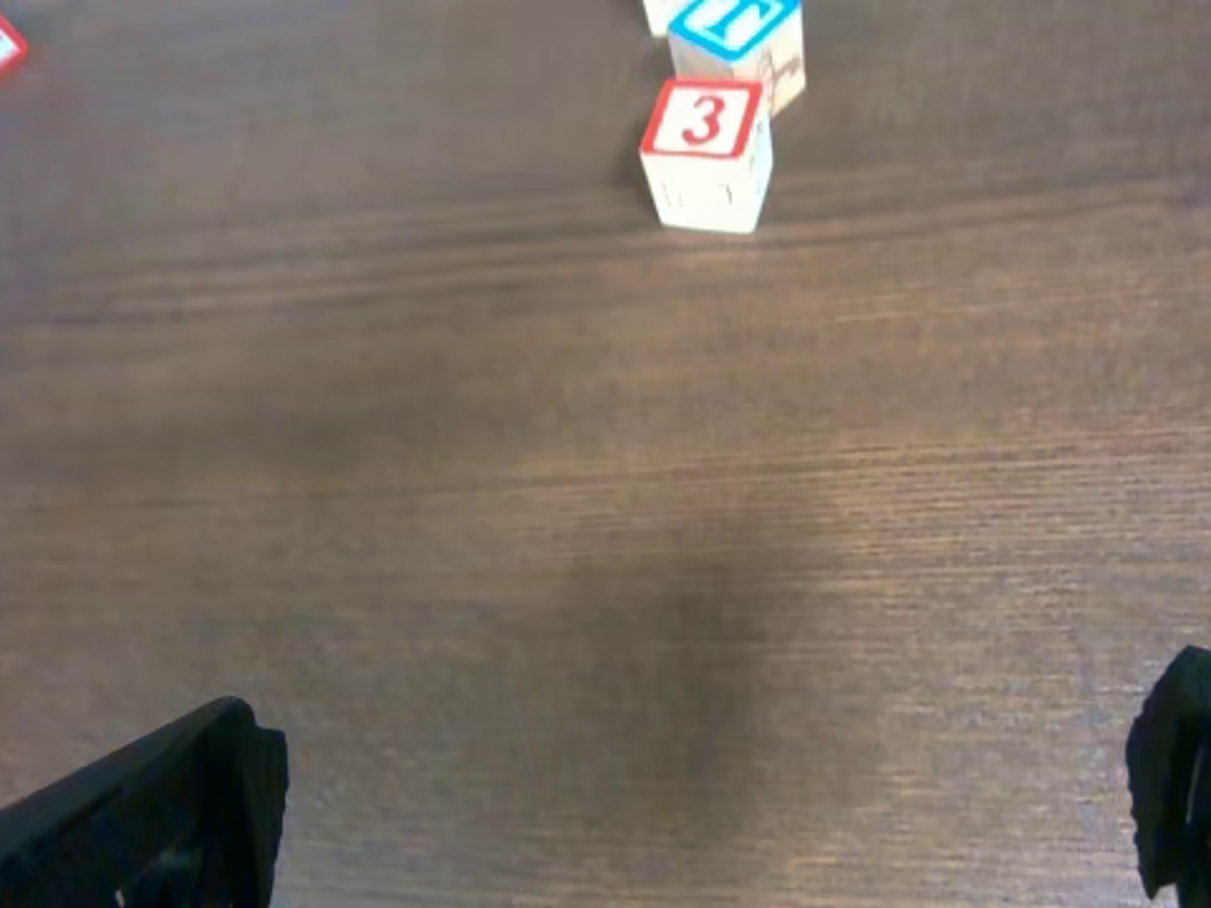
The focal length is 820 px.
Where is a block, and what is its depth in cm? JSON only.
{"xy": [705, 150], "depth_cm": 22.7}
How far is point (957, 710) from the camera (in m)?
0.183
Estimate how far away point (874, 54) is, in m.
0.270
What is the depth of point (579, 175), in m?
0.272
